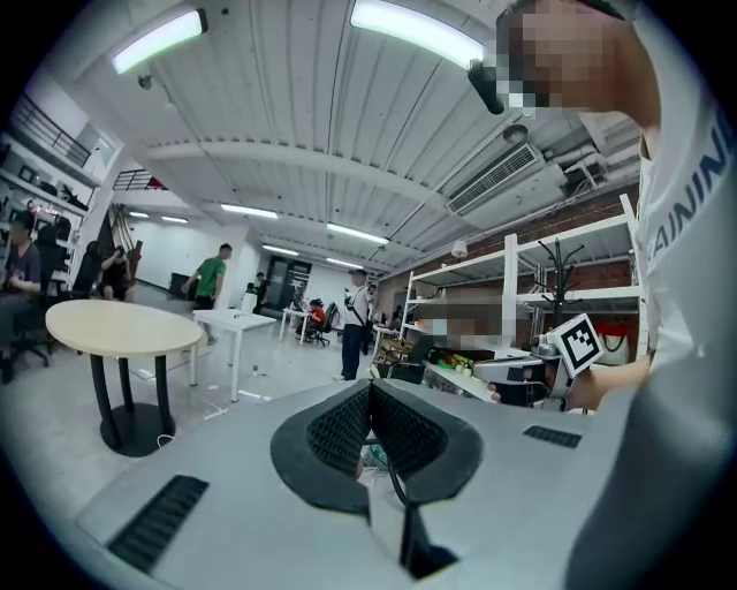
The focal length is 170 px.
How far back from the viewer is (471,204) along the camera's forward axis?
1954mm

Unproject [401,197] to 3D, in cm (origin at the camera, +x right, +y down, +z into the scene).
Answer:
(49.7, -154.0, 256.2)

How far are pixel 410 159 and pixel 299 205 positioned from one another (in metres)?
2.45

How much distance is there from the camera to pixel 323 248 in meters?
5.57

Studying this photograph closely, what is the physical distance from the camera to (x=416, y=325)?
2766mm

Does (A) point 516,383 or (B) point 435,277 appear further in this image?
(B) point 435,277

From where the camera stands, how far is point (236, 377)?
4.225 feet

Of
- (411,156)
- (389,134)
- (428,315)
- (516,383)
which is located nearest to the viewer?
(516,383)

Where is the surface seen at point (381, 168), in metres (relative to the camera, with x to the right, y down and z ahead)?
(0.152, -1.663, 2.025)

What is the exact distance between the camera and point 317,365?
2.92 meters

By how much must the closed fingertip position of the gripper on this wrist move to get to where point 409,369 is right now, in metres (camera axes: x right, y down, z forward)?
(0.519, 0.971, 2.095)

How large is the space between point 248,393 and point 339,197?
3183 mm

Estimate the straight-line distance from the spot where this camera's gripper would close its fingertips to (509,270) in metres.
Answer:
1.71

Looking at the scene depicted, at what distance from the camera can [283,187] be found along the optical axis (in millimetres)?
2663

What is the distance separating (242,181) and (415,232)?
362.1 cm

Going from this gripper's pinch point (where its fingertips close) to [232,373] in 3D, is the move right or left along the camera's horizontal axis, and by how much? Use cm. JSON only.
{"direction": "left", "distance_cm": 174.4}

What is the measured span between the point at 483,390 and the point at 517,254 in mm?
1278

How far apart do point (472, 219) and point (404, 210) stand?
1206 millimetres

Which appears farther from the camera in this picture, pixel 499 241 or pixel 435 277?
pixel 435 277

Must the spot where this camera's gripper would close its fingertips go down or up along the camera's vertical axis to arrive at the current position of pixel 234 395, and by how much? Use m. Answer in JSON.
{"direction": "down", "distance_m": 0.924}

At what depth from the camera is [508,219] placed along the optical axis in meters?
1.86

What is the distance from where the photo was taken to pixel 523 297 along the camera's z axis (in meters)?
1.11

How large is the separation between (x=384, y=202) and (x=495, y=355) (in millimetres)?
2727

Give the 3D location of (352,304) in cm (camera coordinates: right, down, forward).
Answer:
(-24.8, 16.2, 247.3)

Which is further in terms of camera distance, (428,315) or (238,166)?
(428,315)

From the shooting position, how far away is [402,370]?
213.7 centimetres

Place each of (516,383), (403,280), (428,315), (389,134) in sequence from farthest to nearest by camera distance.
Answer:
(403,280) → (428,315) → (389,134) → (516,383)
